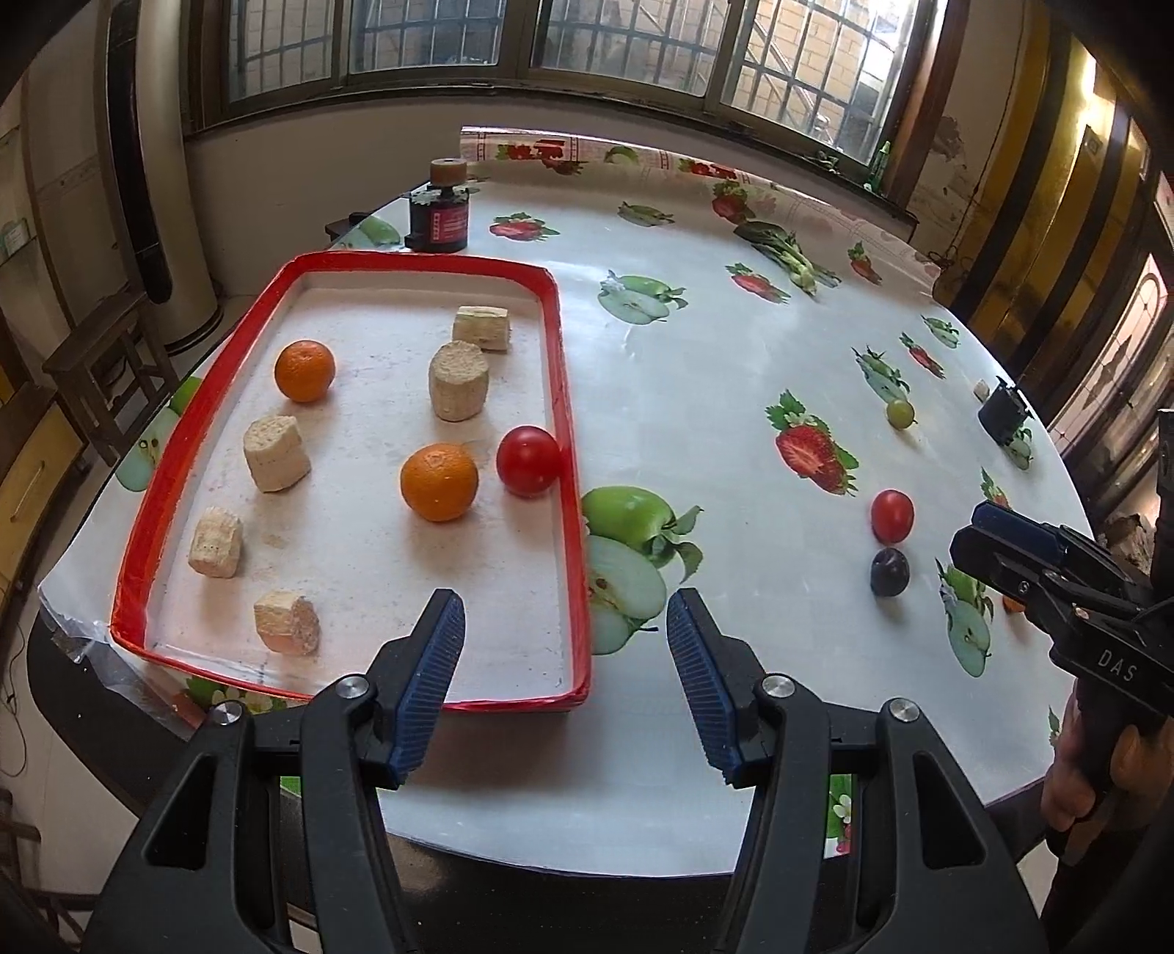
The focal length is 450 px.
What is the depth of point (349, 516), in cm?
19.4
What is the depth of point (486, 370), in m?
0.231
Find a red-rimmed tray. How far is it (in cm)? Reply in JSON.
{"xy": [376, 306], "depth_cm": 29.5}
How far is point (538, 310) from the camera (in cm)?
32.2
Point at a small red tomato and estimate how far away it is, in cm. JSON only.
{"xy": [527, 455], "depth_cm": 20.4}
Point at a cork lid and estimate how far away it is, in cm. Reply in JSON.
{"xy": [446, 170], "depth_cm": 32.1}
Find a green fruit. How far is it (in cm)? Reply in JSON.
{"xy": [629, 514], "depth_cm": 22.6}
